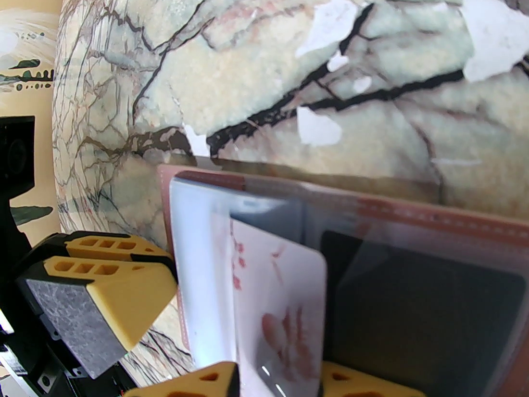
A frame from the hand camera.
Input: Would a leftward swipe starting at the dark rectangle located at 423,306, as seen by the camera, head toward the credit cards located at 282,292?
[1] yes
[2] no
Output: [1]
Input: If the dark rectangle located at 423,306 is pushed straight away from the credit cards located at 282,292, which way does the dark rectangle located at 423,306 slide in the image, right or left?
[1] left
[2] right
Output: [2]
